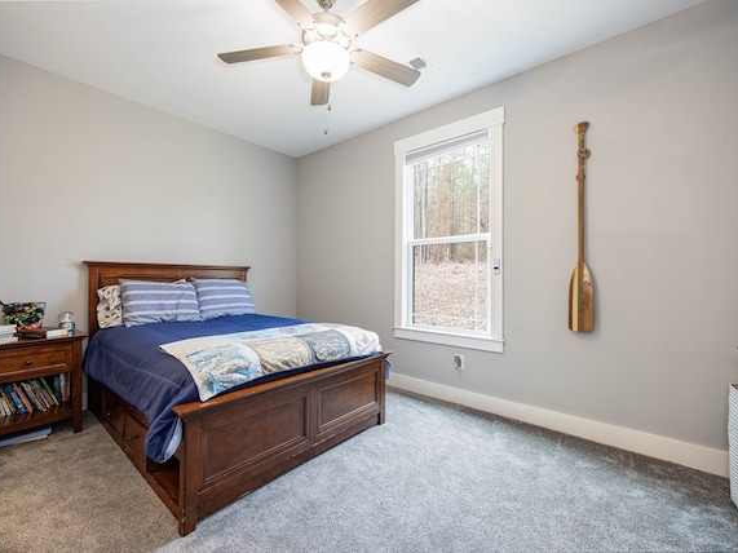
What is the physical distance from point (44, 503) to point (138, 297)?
1464mm

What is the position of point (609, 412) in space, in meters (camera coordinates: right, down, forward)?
(1.58, 0.90, 2.31)

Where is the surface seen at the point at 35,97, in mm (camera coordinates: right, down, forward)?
(-2549, -1366, 2529)

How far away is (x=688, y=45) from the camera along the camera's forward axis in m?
2.07

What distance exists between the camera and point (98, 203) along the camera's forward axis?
112 inches

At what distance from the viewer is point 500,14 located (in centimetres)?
208

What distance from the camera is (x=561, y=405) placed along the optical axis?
2.49m

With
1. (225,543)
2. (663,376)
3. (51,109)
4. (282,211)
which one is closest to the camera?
(225,543)

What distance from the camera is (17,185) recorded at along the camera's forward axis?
2.46 m

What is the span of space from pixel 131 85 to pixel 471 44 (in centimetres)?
271

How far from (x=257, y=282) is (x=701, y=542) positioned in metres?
3.89

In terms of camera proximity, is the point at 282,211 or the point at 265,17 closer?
the point at 265,17

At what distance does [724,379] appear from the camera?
78.0 inches

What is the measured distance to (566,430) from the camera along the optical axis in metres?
2.45

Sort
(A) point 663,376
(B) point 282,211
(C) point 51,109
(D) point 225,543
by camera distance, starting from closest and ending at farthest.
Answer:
1. (D) point 225,543
2. (A) point 663,376
3. (C) point 51,109
4. (B) point 282,211

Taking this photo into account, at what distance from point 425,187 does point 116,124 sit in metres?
2.84

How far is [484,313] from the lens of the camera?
9.69ft

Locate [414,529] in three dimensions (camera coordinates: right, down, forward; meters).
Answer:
(0.20, 1.11, 1.51)

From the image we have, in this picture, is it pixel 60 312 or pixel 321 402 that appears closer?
pixel 321 402

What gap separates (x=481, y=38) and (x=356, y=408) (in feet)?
8.56

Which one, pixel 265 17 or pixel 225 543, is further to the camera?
pixel 265 17

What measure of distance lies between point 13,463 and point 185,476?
4.57ft

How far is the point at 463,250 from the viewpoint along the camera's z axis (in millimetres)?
3085
